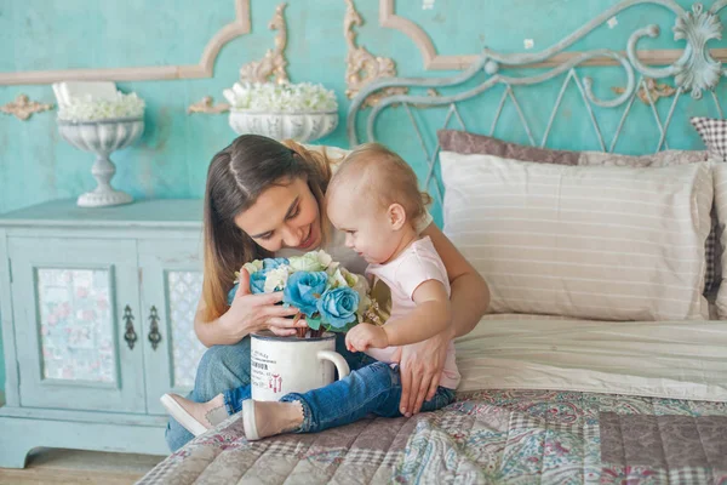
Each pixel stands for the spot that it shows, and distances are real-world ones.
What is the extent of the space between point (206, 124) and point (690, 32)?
163 cm

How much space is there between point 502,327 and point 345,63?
1182 mm

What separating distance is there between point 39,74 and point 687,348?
7.93 feet

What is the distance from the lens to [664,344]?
192 centimetres

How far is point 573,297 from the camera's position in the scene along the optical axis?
2199 mm

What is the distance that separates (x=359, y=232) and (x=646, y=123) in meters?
1.36

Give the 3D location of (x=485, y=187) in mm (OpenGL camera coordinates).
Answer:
(335, 152, -2340)

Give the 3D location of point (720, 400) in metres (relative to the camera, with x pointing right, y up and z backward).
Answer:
(0.69, -0.31, -1.64)

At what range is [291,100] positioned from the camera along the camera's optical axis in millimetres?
2641

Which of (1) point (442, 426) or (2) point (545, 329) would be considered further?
(2) point (545, 329)

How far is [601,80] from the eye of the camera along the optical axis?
8.78 ft

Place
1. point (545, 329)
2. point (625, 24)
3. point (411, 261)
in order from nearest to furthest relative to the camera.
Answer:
point (411, 261)
point (545, 329)
point (625, 24)

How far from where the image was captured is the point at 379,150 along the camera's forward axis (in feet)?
5.66

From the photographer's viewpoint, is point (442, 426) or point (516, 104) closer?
point (442, 426)

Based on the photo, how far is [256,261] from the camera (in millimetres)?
1736

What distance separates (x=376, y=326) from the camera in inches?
58.4

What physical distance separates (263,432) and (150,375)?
1.39m

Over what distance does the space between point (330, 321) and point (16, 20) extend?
222 centimetres

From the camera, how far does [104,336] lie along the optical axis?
2.76m

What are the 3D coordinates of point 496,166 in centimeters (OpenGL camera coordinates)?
(37, 21, -238)

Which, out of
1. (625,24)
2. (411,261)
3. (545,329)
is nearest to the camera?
(411,261)

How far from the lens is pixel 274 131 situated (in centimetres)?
265

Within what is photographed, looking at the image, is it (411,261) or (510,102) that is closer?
(411,261)
